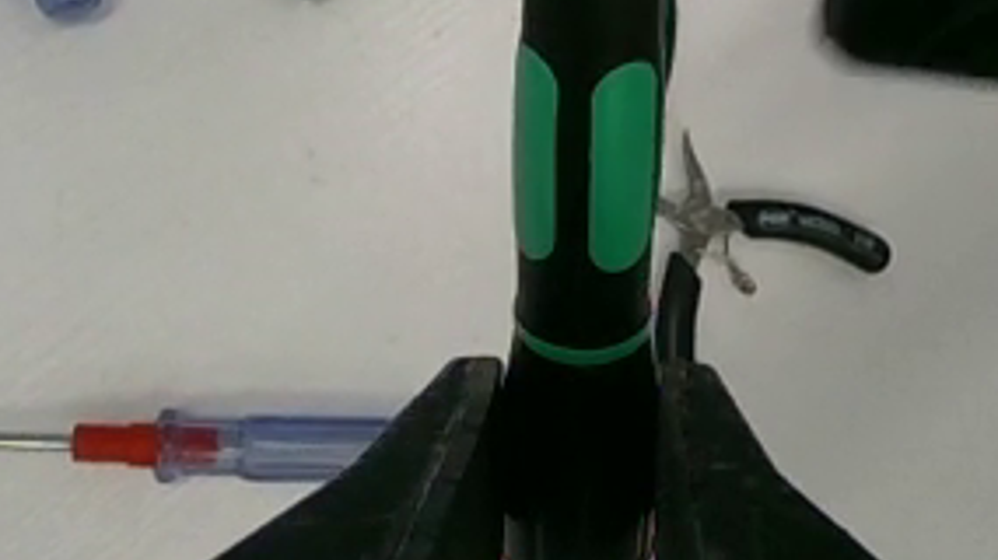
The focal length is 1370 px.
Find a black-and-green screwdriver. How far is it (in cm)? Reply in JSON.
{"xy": [579, 407], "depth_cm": 12.9}
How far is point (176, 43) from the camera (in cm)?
39.0
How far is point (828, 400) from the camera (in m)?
0.458
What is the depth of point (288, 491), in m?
0.393
